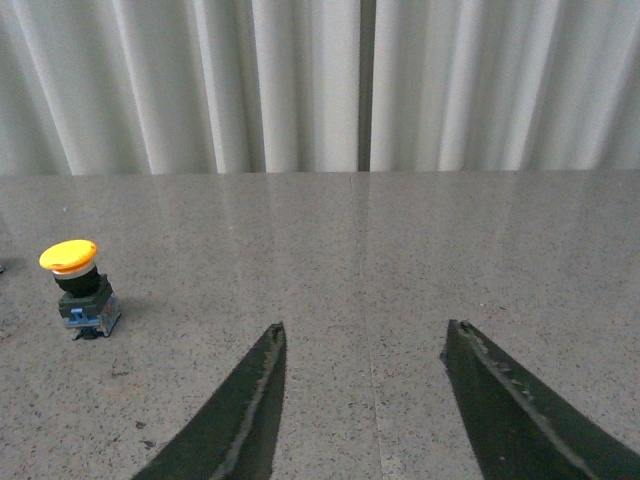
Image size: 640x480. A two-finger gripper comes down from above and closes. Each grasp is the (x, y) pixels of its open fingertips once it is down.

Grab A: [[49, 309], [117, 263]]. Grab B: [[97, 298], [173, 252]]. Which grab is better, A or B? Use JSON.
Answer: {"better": "A", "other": "slips"}

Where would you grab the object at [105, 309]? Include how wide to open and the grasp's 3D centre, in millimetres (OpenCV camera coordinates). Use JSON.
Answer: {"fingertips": [[49, 281], [116, 279]], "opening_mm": 55, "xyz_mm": [-192, 29, 319]}

